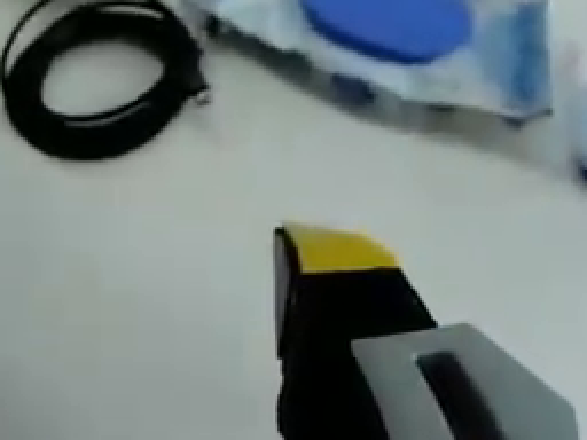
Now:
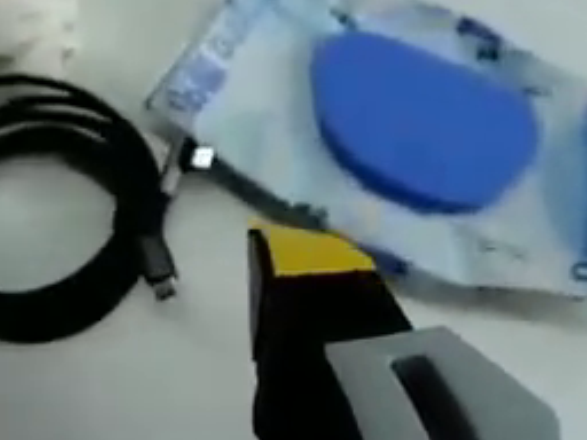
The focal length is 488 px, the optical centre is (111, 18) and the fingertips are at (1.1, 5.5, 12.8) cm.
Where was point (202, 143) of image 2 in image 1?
[223, 20]
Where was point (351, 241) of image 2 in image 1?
[330, 72]
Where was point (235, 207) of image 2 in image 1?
[247, 62]
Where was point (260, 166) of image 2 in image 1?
[263, 30]
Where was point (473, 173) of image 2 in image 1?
[421, 40]
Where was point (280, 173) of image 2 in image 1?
[279, 36]
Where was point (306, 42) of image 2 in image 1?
out of view
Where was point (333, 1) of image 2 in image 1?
out of view
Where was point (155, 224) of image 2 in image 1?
[192, 64]
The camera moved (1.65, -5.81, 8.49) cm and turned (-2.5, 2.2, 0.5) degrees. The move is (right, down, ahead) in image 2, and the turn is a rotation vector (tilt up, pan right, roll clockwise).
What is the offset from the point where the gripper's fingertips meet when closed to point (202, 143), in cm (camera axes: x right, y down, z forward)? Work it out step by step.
Match in image 1: (223, 20)
Lens distortion: small
Without the rotation = (223, 20) rotated by (2.5, -2.2, -0.5) degrees = (203, -2)
Parallax in y = -2 − 143 = -145 px
Pixels from centre = -2 − 18 = -20 px
Depth = (focal length × move down − pixels from centre × move ahead) / parallax = (488 × (-5.81) − (-20) × 8.49) / (-145) = (-2835.28 − (-169.8)) / (-145) = -2665.48 / (-145) = 18.4 cm
Right of the camera ≈ 3.6 cm
Down from the camera ≈ 4.9 cm
Offset = (right, down, depth) − fingertips = (3.6, 4.9, 18.4) − (1.1, 5.5, 12.8) = (2.5, -0.6, 5.6) cm
Would the fingertips close on that exact spot? no
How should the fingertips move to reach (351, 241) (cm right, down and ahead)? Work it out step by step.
Match in image 1: (330, 72)
Lens distortion: too large to triangulate
Estimated depth ≈ 13.5 cm
Right of the camera ≈ 8.0 cm
Down from the camera ≈ 7.4 cm
Offset = (right, down, depth) − fingertips = (8.0, 7.4, 13.5) − (1.1, 5.5, 12.8) = (6.9, 1.9, 0.7) cm
Would the fingertips close on that exact spot? no
